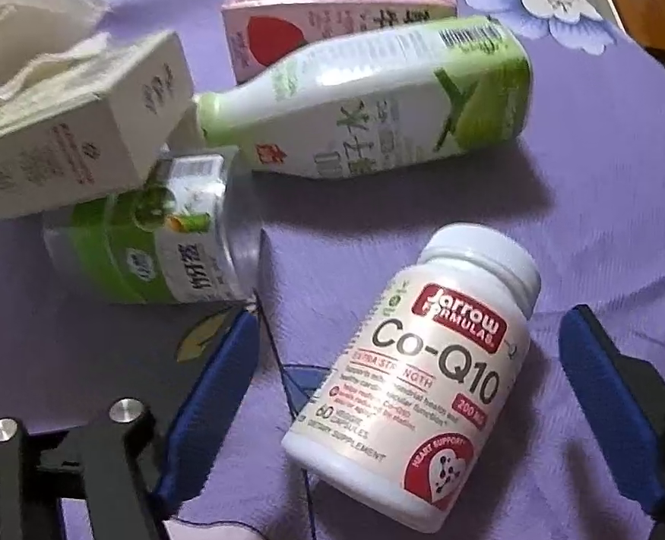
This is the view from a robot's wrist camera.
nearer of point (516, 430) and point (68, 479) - point (68, 479)
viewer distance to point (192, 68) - 25.7 centimeters
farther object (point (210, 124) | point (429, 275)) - point (210, 124)
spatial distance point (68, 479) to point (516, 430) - 12.7 centimeters
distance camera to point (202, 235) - 13.7 centimeters
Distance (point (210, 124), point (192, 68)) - 11.5 centimeters
